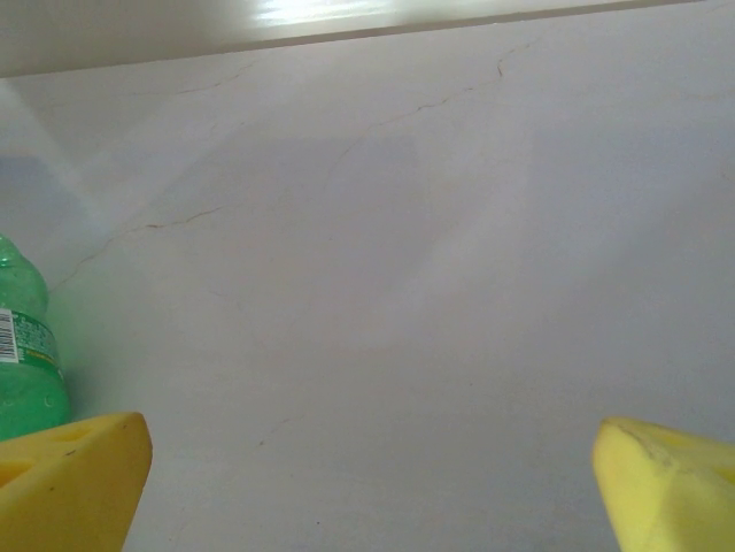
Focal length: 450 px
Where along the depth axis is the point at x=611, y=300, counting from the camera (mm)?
186 millimeters

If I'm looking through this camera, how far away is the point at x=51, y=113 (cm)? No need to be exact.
41 centimeters

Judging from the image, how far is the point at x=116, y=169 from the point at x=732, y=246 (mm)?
369 millimeters

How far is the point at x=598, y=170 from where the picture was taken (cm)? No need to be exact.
24 centimeters

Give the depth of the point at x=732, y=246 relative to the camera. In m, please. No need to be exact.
0.19 meters

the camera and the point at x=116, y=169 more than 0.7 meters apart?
Nope

